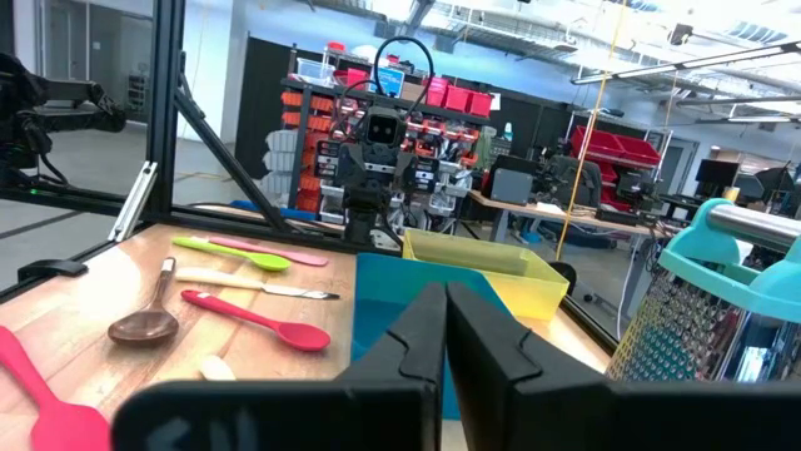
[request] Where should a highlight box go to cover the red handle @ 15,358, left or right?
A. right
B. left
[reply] B
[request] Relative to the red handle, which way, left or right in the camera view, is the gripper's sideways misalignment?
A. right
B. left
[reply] A
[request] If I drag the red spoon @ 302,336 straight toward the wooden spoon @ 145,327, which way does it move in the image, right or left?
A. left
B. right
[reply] A
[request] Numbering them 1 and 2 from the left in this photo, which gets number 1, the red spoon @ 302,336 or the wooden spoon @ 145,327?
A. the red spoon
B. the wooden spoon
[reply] B
